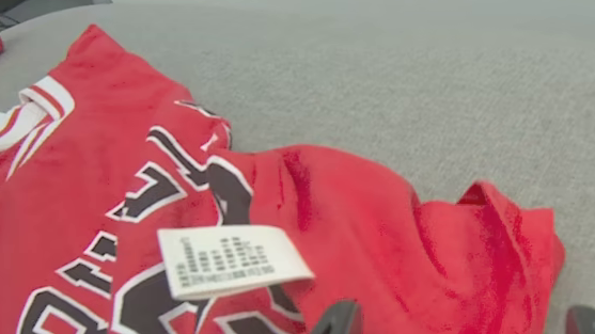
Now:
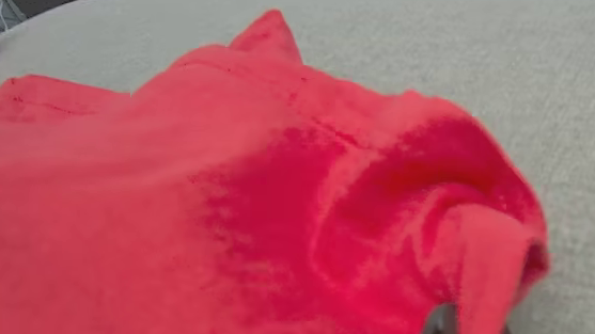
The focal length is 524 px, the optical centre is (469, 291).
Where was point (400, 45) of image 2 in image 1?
[365, 87]
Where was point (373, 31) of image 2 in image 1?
[345, 73]
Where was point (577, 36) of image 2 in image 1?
[495, 94]
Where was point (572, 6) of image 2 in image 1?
[496, 69]
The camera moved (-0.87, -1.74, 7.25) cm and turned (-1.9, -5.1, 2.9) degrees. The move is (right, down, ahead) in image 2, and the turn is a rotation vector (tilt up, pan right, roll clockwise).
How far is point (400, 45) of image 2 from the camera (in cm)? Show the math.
Same point in image 1: (365, 87)
Lens distortion: small
Corrected for the turn = (365, 87) rotated by (1.9, 5.1, -2.9) degrees = (401, 74)
Disparity in y = 74 - 45 = 29 px
Pixels from centre = 74 - 291 = -217 px
Depth = (focal length * move down - pixels from centre * move ahead) / disparity = (524 * (-1.74) - (-217) * 7.25) / 29 = (-911.76 - (-1573.25)) / 29 = 661.49 / 29 = 22.8 cm
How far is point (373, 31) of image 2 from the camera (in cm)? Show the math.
Same point in image 1: (345, 73)
Lens distortion: small
Corrected for the turn = (345, 73) rotated by (1.9, 5.1, -2.9) degrees = (381, 62)
Disparity in y = 62 - 31 = 31 px
Pixels from centre = 62 - 291 = -229 px
Depth = (focal length * move down - pixels from centre * move ahead) / disparity = (524 * (-1.74) - (-229) * 7.25) / 31 = (-911.76 - (-1660.25)) / 31 = 748.49 / 31 = 24.1 cm
